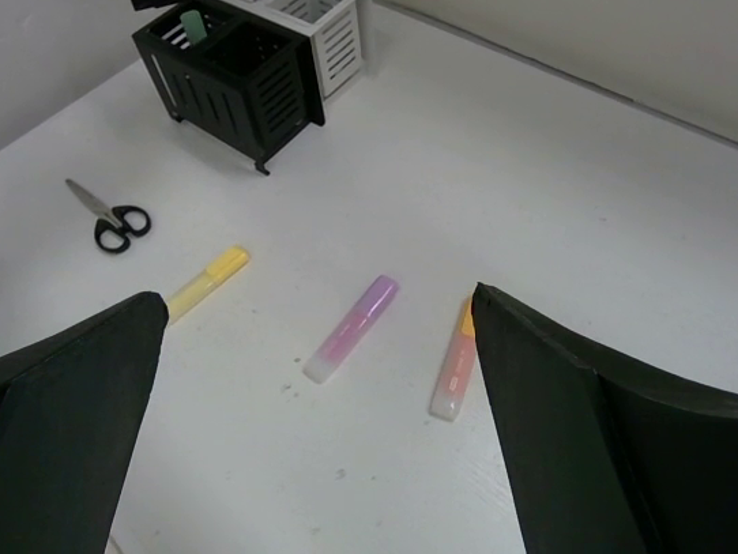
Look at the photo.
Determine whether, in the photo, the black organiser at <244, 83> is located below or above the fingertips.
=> In the photo, the black organiser at <244, 83> is above the fingertips.
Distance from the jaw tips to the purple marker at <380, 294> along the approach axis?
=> That'd be 20.8 cm.
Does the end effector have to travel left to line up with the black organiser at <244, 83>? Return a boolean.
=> true
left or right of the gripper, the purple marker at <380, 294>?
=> Right for the purple marker at <380, 294>.
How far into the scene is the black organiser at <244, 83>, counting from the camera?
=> 54.4 cm, roughly.
